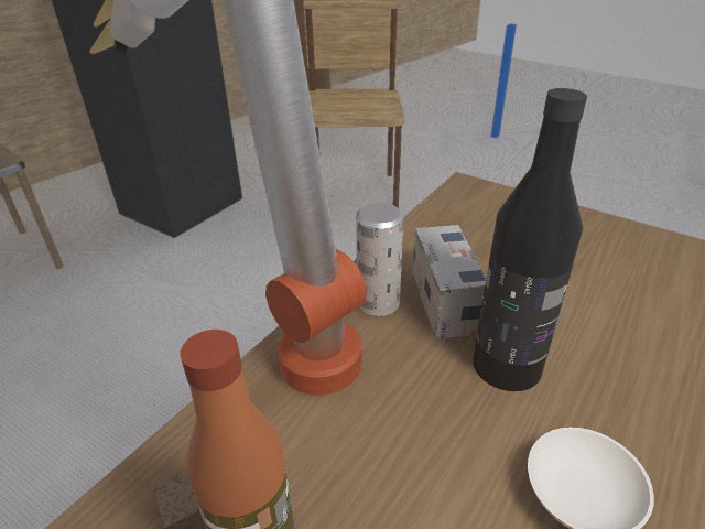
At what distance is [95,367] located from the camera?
178.6 cm

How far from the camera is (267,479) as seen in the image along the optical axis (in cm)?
33.1

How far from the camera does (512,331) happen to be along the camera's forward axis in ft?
1.668

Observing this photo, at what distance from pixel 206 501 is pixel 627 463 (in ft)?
1.167

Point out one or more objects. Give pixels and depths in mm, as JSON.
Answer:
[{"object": "can", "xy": [380, 256], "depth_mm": 595}, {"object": "bottle", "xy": [231, 442], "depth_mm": 313}, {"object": "bowl", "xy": [589, 481], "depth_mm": 466}]

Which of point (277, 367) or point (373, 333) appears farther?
point (373, 333)

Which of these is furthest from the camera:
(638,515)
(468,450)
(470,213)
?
(470,213)

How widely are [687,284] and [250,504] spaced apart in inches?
24.99

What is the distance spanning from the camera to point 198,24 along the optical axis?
84.08 inches

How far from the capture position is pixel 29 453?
5.021 feet

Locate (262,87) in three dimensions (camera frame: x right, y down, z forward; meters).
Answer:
(-0.068, -0.134, 0.411)

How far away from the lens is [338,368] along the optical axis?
0.542 meters

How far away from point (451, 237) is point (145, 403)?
1330mm

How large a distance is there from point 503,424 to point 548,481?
0.069 meters

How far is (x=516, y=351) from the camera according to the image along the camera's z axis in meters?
0.521

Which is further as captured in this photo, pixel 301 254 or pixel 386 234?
pixel 386 234

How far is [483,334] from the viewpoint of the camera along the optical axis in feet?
1.784

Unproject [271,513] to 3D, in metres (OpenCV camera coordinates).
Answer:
(-0.052, 0.162, 0.352)
